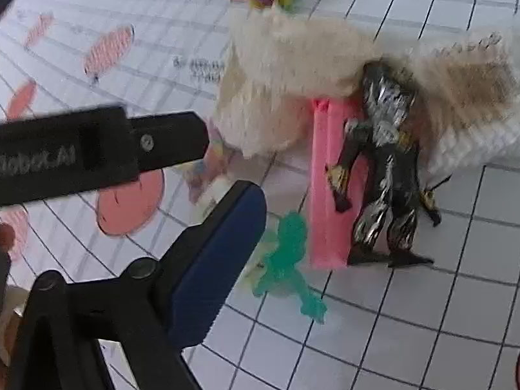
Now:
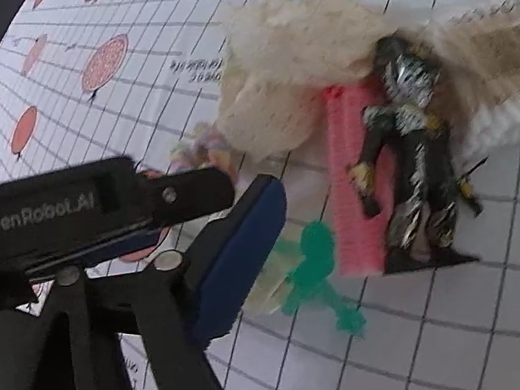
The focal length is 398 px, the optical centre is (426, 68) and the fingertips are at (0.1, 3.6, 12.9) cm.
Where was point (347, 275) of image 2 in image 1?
[315, 265]
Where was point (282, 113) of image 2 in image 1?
[273, 117]
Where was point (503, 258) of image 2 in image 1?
[455, 266]
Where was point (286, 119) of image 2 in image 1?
[276, 123]
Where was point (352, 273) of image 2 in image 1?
[320, 264]
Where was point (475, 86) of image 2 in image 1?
[445, 111]
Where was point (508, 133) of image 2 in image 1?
[470, 156]
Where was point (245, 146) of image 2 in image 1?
[237, 142]
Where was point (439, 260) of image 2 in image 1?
[397, 260]
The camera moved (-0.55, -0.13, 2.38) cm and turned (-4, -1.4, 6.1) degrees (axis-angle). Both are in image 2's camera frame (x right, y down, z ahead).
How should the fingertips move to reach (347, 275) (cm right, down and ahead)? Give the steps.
Same point in image 1: (315, 265)
Lens distortion: too large to triangulate
Estimated depth ~ 13.7 cm
Right of the camera ~ -3.1 cm
Down from the camera ~ 8.0 cm
Offset = (right, down, depth) - fingertips = (-3.1, 8.0, 13.7) - (0.1, 3.6, 12.9) = (-3.2, 4.4, 0.8) cm
Would closing now pinch that exact spot? no
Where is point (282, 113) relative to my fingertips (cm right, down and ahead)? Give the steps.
Same point in image 1: (273, 117)
Lens distortion: too large to triangulate
Estimated depth ~ 17.3 cm
Right of the camera ~ -6.6 cm
Down from the camera ~ 2.1 cm
Offset = (right, down, depth) - fingertips = (-6.6, 2.1, 17.3) - (0.1, 3.6, 12.9) = (-6.7, -1.5, 4.4) cm
Would closing now pinch that exact spot? no
